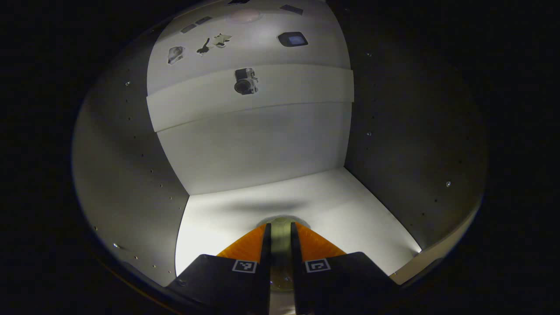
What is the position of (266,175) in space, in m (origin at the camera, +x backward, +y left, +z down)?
(-0.269, 0.024, 0.035)

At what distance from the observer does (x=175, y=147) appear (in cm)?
19.7

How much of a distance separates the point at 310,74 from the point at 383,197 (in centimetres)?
26.3

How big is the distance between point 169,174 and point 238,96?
199 millimetres

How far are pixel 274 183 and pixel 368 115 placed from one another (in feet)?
0.760

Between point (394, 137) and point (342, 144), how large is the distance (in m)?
0.122

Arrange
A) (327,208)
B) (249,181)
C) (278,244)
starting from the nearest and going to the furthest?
(278,244) < (327,208) < (249,181)

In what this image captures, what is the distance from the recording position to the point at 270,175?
270 millimetres

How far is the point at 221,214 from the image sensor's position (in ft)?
0.697

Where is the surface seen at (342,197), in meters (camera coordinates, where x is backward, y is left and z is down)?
(-0.225, -0.115, 0.077)

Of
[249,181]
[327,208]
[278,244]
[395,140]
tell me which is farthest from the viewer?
[249,181]

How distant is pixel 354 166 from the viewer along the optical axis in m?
0.264

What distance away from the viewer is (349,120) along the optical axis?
0.235 meters

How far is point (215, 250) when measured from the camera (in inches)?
5.68

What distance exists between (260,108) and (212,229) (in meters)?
0.232

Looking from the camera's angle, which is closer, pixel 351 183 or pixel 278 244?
pixel 278 244

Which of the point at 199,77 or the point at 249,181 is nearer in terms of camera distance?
the point at 199,77

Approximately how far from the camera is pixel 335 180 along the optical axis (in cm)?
27.0

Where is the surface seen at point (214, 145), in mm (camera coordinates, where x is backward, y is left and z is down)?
(-213, 106, -27)

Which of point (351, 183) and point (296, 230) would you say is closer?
point (296, 230)

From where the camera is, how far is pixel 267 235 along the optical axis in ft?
0.373

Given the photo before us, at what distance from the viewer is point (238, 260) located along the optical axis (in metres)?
0.064

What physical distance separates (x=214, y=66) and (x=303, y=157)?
239 millimetres
